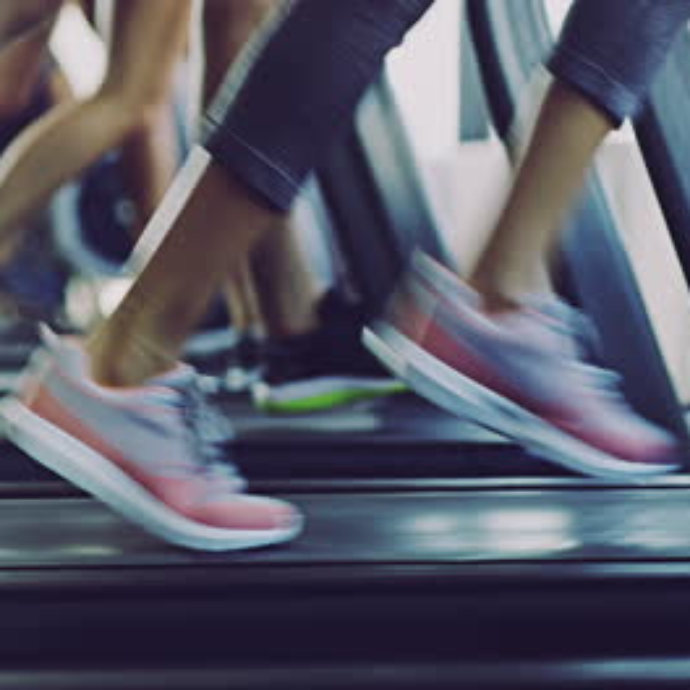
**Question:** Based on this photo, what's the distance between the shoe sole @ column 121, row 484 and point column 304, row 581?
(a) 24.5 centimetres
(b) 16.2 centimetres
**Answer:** b

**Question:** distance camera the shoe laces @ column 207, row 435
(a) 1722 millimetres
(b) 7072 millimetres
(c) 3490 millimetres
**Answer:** a

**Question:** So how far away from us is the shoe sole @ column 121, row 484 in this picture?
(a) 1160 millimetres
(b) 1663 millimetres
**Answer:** b

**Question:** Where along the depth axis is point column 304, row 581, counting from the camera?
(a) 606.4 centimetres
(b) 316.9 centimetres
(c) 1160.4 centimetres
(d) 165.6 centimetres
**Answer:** d

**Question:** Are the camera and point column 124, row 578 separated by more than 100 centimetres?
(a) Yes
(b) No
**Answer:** a

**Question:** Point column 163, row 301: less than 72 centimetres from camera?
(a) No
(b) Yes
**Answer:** a

